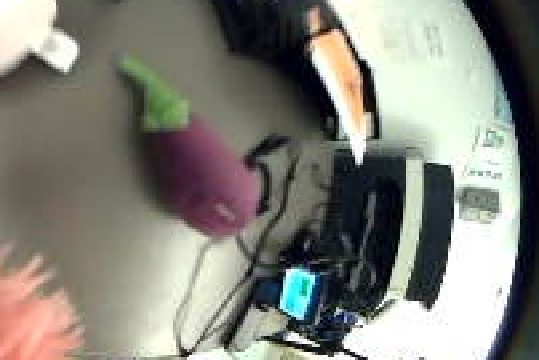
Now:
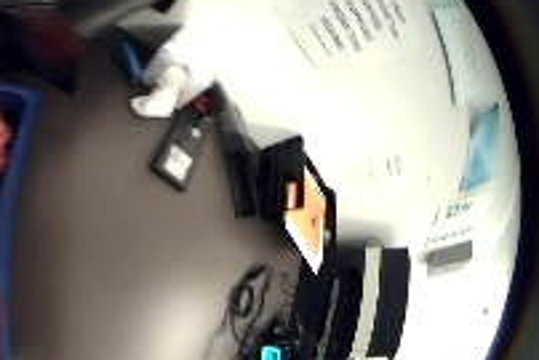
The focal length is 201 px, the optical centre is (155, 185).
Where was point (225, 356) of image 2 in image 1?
[227, 277]
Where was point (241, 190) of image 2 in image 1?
[235, 18]
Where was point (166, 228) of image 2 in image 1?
[91, 44]
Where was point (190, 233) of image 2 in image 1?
[142, 56]
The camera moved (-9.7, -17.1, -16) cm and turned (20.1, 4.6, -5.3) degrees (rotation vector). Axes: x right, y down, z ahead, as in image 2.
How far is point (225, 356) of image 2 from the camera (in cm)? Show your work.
Match in image 1: (227, 277)
Lens distortion: too large to triangulate
Depth ~ 37.7 cm
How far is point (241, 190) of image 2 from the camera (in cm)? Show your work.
Match in image 1: (235, 18)
Lens distortion: too large to triangulate
Depth ~ 50.3 cm
